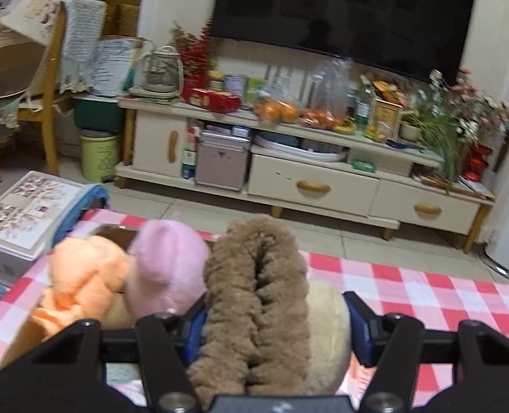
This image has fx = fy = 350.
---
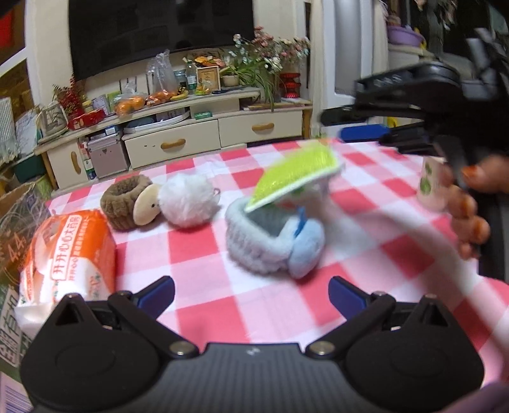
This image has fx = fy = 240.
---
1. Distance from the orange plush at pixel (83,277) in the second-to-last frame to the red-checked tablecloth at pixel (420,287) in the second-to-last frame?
approximately 48.5 cm
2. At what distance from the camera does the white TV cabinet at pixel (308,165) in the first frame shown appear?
approximately 137.8 cm
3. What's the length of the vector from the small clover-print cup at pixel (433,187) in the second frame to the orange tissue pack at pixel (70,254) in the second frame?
approximately 40.9 cm
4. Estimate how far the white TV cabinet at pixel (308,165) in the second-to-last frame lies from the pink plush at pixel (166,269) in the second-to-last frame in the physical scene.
approximately 116.6 cm
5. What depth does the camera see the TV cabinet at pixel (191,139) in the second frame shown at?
approximately 121.2 cm
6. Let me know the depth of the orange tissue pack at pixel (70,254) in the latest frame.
approximately 14.3 cm
